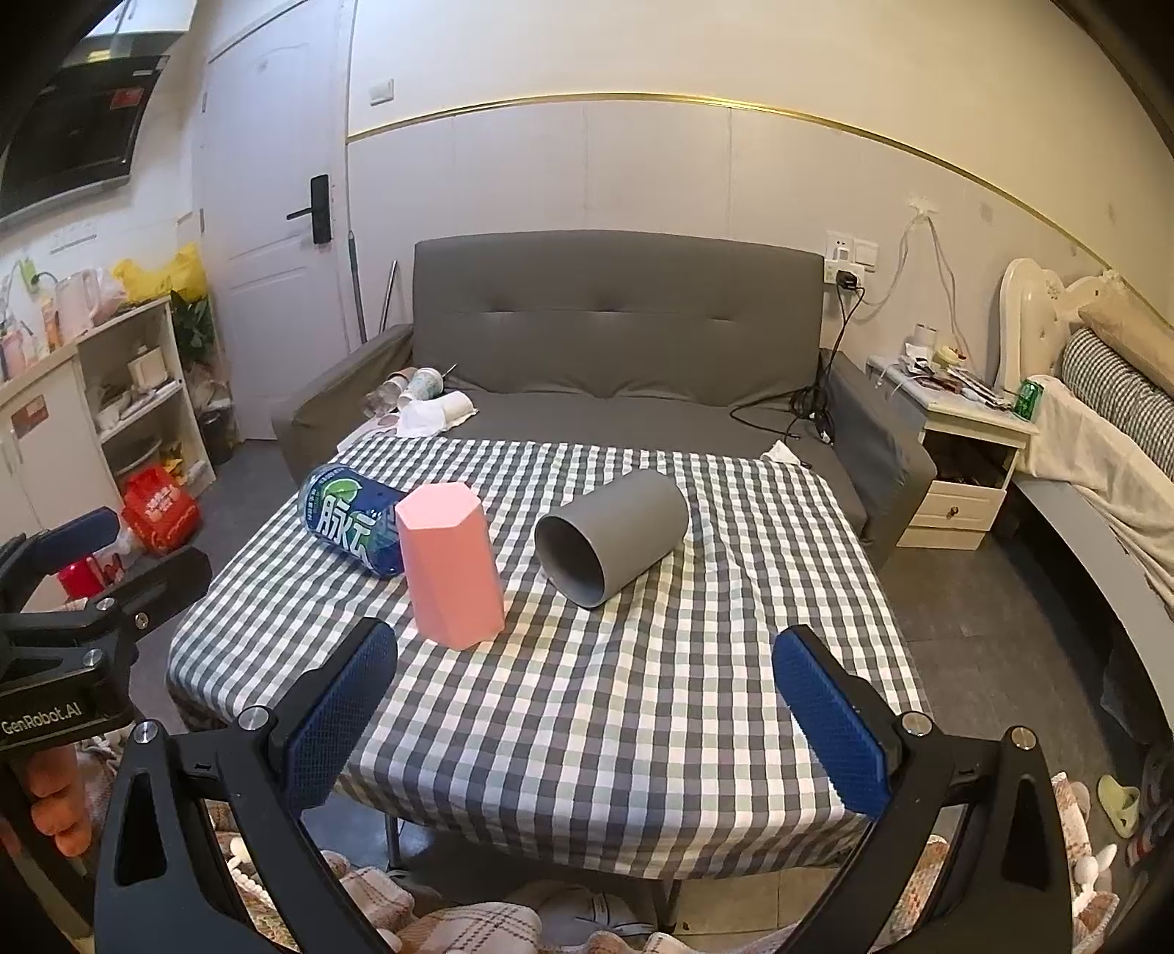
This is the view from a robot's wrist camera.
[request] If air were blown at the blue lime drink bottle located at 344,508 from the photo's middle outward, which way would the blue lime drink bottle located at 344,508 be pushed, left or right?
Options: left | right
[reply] left
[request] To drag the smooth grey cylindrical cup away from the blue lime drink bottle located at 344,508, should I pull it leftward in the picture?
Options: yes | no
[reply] no
